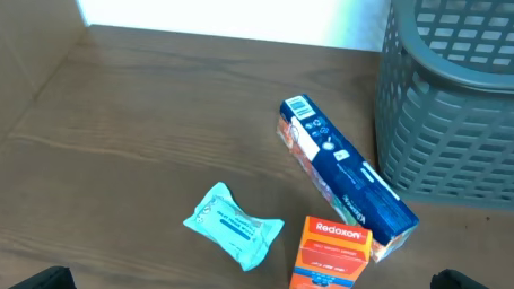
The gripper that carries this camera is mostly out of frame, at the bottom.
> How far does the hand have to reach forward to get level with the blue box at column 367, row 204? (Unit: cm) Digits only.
32.7
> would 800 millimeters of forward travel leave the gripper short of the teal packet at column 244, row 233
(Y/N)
N
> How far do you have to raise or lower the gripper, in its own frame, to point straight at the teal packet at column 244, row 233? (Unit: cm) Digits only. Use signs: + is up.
-23.2
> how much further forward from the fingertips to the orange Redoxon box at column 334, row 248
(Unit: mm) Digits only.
216
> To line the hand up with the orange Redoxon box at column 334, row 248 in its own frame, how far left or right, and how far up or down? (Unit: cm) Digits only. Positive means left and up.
-8.3, -16.8
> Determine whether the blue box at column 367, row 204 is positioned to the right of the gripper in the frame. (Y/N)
Y
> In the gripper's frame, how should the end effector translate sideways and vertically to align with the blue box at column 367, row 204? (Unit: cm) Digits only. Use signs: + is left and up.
-15.0, -19.0
